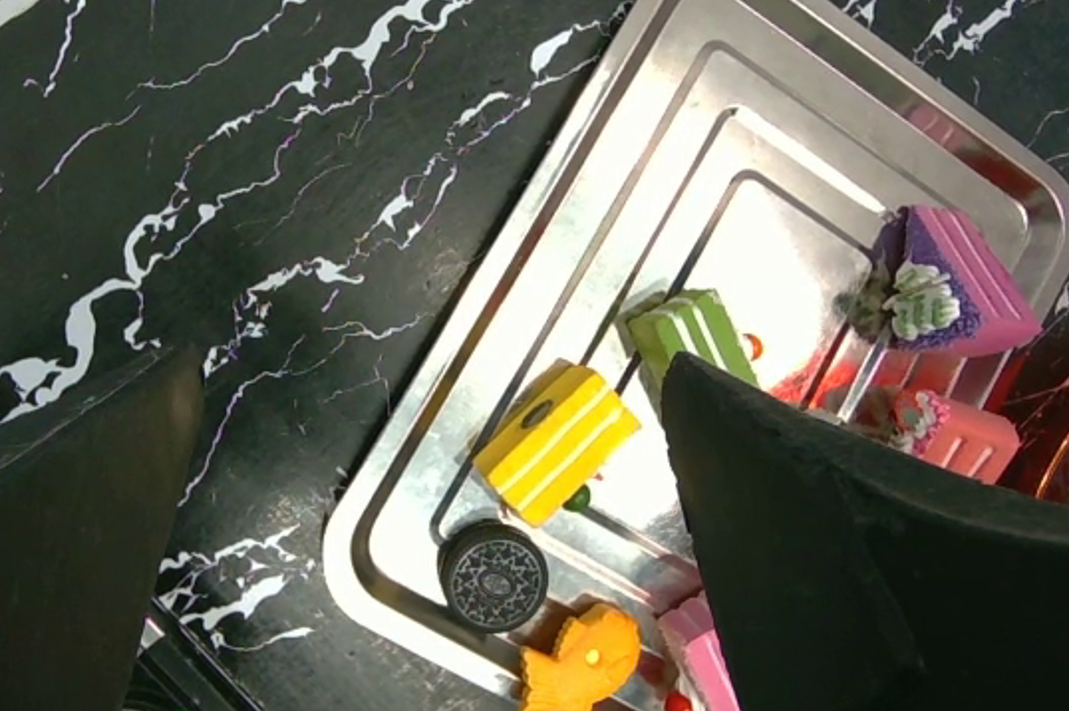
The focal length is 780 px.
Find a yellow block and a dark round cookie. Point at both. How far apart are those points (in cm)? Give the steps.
Yellow block: pixel (555, 439), depth ≈ 32.1 cm
Dark round cookie: pixel (493, 572), depth ≈ 33.1 cm
Gap in the image plane ≈ 6.4 cm
Depth gap = 33.1 - 32.1 = 1.0 cm
Total distance = sqrt(gap in the image plane^2 + depth gap^2) = sqrt(6.4^2 + 1.0^2) = 6.5 cm
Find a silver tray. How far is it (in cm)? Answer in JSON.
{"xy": [410, 463], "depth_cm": 33.9}
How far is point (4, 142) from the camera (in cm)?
31.5
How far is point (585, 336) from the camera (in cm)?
35.3
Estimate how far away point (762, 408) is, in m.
0.11
